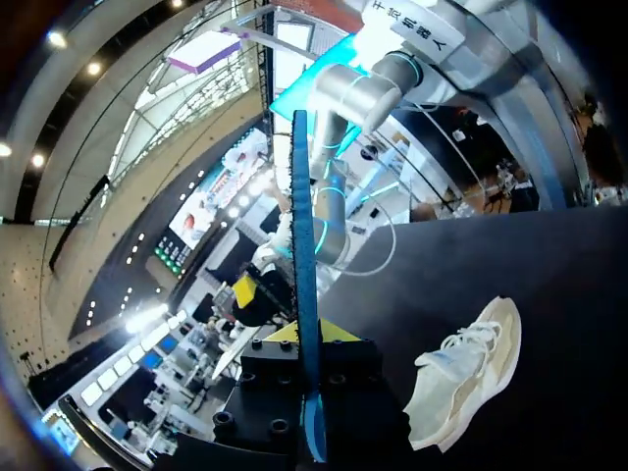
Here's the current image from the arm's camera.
Query: Straight-line distance, the spot at pixel (199,219) to the spot at pixel (185,144) in m? Just the number.
Result: 2.48
Query: How far into the scene is the spot at pixel (218,287), counting from the camera in m? Just the number.
Result: 6.31
Query: i need the depth for the spot at pixel (199,219)
(Unit: m) Just the number.
Result: 6.02
Query: Is the spot at pixel (139,222) further back in the scene than the spot at pixel (198,282)? (yes/no)
Result: no
